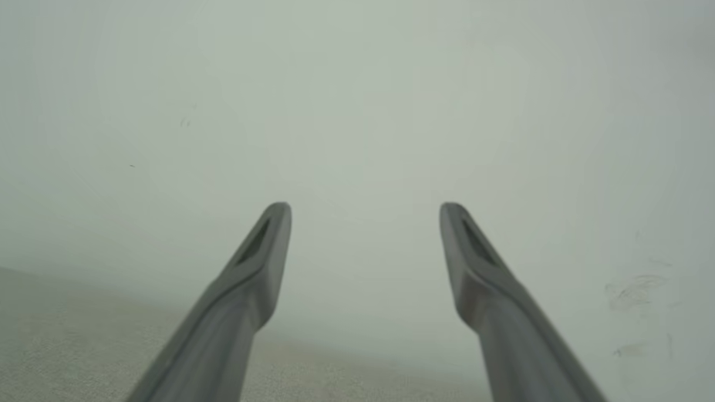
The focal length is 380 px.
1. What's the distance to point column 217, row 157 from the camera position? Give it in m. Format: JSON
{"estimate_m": 0.64}
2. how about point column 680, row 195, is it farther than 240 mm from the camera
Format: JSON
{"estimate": true}
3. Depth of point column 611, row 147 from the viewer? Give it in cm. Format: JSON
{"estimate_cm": 51}
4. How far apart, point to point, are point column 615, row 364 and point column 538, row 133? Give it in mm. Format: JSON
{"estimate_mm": 376}
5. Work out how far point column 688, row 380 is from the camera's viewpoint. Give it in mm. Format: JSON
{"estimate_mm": 547}
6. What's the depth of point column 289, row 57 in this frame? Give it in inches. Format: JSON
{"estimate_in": 23}
